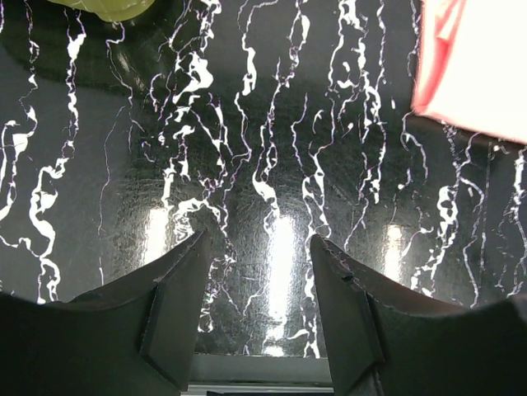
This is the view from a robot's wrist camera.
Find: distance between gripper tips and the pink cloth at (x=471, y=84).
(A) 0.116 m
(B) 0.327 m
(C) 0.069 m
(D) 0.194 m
(B)

